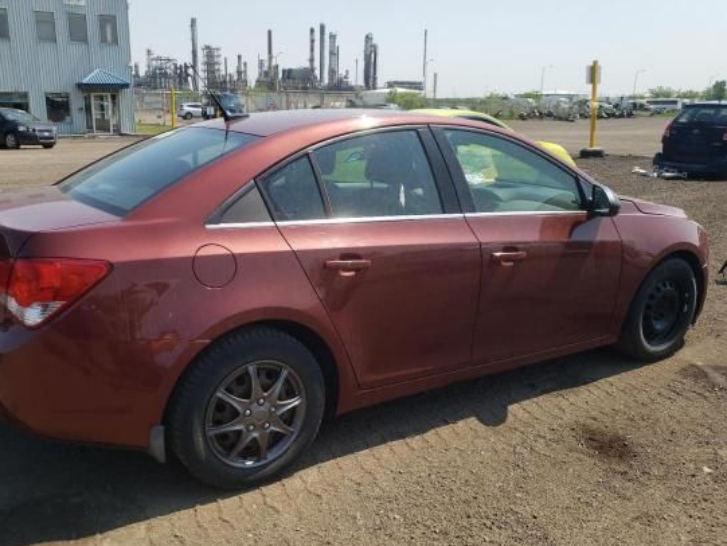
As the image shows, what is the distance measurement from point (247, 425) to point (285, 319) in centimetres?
49

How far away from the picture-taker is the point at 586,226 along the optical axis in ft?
13.5

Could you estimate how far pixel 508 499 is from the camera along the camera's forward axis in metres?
3.13

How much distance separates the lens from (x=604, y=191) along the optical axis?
4.14 metres

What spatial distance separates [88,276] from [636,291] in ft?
10.8

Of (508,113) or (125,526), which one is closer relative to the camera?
(125,526)

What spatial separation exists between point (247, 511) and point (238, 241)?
1.14 meters

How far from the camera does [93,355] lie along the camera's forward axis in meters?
2.69

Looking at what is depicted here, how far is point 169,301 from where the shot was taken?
2.77m

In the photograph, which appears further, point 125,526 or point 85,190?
point 85,190

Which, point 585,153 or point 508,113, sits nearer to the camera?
point 585,153

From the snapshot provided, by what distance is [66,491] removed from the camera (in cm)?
305

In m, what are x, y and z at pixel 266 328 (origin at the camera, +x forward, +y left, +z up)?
(3.03, 0.42, -0.24)

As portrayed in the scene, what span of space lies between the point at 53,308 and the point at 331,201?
1300 millimetres

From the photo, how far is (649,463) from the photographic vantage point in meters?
3.47

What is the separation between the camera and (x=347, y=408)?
3.42 meters

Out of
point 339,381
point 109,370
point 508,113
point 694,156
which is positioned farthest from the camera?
point 508,113

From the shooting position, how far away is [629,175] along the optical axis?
589 inches

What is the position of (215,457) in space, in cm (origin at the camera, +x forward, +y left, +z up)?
(301, 63, -79)

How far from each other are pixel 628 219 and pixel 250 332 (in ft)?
8.38

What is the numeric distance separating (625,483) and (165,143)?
2.84 m

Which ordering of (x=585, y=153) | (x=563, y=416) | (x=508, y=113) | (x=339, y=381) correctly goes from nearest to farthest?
(x=339, y=381), (x=563, y=416), (x=585, y=153), (x=508, y=113)

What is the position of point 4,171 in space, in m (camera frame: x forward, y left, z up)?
(15.84, 8.10, 2.29)
